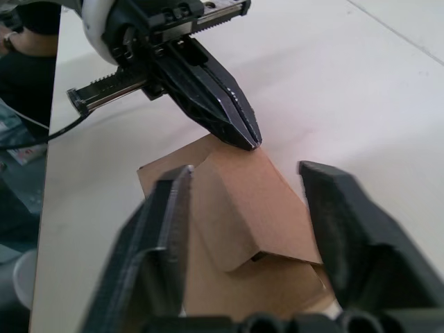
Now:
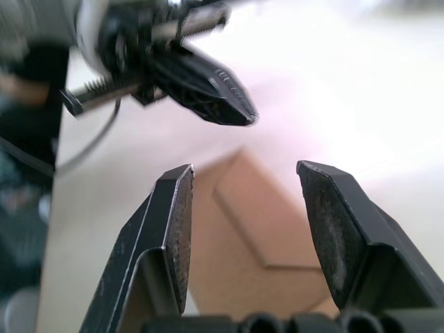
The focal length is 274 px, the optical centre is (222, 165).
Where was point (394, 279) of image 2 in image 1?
on the gripper
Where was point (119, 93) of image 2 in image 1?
moved
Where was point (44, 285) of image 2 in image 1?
[37, 253]
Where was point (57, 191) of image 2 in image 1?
[49, 157]
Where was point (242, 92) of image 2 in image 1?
moved
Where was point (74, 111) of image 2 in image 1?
moved
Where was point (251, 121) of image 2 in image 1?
moved
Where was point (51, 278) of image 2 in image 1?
[44, 246]
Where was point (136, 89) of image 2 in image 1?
moved
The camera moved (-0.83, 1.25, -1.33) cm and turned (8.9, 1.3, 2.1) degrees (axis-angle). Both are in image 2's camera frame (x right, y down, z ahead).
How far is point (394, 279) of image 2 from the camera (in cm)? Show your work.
Same point in image 1: it moves with the camera, so can't triangulate
Depth ≈ 5.7 cm
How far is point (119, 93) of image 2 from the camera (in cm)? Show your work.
Same point in image 1: it moved, so can't triangulate
Depth ≈ 15.3 cm
